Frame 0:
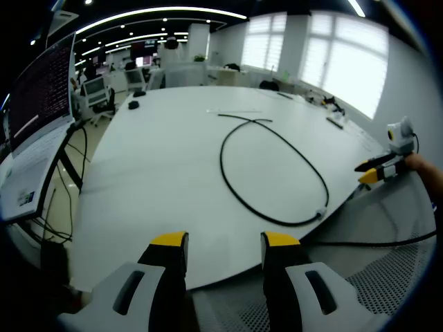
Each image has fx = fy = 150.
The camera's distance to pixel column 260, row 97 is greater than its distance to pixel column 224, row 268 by 0.771 meters.
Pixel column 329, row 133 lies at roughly 0.667 meters from the camera.
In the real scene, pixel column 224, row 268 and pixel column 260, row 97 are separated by 1.049 meters, point to point.
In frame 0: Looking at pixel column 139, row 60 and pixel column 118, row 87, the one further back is pixel column 118, row 87.
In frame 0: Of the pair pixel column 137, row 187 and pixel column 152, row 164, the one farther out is pixel column 152, row 164.
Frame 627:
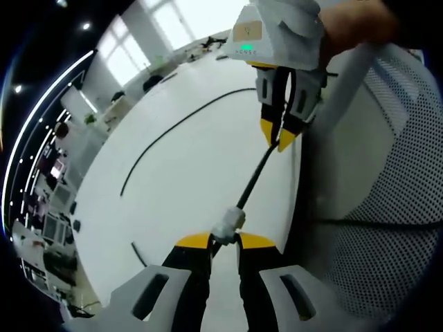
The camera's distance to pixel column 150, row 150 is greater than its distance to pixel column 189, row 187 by 0.144 meters.
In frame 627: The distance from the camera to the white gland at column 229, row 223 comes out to 0.108 meters.
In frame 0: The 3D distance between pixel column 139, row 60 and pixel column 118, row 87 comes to 1.981 meters.
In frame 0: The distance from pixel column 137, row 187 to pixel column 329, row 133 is 0.914 meters.
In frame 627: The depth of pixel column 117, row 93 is 2.411 meters.
